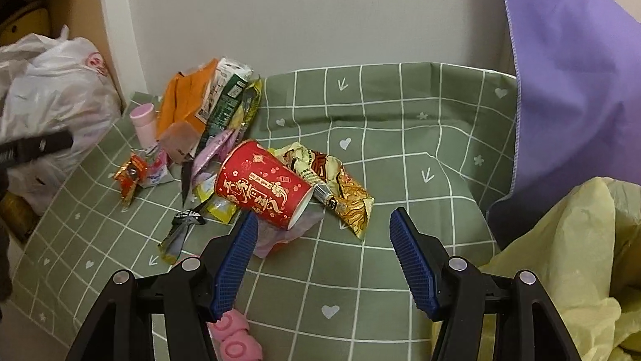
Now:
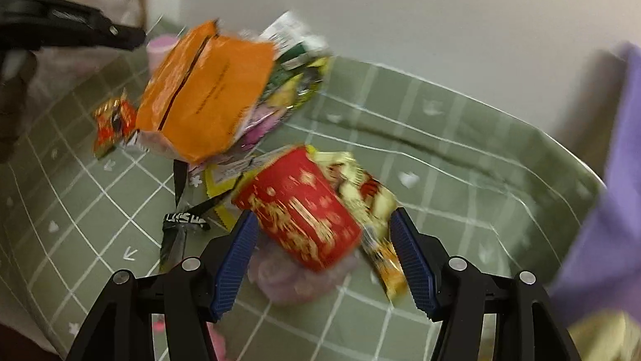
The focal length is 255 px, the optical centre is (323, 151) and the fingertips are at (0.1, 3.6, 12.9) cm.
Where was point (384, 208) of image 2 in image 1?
[332, 171]
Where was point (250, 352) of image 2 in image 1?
[254, 304]
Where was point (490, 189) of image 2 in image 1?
[420, 127]
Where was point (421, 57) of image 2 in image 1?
[329, 52]
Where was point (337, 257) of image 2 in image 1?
[295, 207]
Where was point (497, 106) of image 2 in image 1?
[394, 62]
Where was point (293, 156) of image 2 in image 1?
[245, 147]
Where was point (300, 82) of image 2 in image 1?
[245, 103]
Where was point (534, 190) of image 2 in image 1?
[462, 113]
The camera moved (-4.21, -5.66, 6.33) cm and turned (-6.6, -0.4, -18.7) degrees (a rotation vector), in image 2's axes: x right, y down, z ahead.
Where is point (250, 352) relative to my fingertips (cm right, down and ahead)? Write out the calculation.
Same point in image 1: (254, 304)
Lens distortion: too large to triangulate
Estimated depth ≈ 13.0 cm
Right of the camera ≈ -5.0 cm
Down from the camera ≈ 13.9 cm
Offset = (right, down, depth) - fingertips = (-5.0, 13.9, 13.0) - (0.1, 3.6, 12.9) = (-5.1, 10.3, 0.1) cm
Between the fingers? no
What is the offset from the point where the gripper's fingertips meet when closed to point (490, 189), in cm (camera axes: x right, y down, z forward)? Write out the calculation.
Same point in image 1: (420, 127)
Lens distortion: too large to triangulate
Estimated depth ≈ 19.2 cm
Right of the camera ≈ 15.1 cm
Down from the camera ≈ 3.4 cm
Offset = (right, down, depth) - fingertips = (15.1, 3.4, 19.2) - (0.1, 3.6, 12.9) = (15.0, -0.2, 6.3) cm
Between the fingers? no
